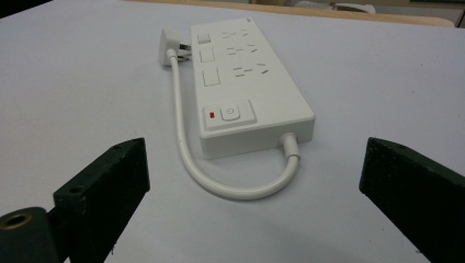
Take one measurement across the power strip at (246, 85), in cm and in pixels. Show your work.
Actual span ≈ 8.3 cm
Edge pixels: (196, 93), (291, 79)
Apparent span = √((291 − 196)² + (93 − 79)²) = 96 px
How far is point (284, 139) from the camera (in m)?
0.18
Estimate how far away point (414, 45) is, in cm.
28.2
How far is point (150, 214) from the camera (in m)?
0.15
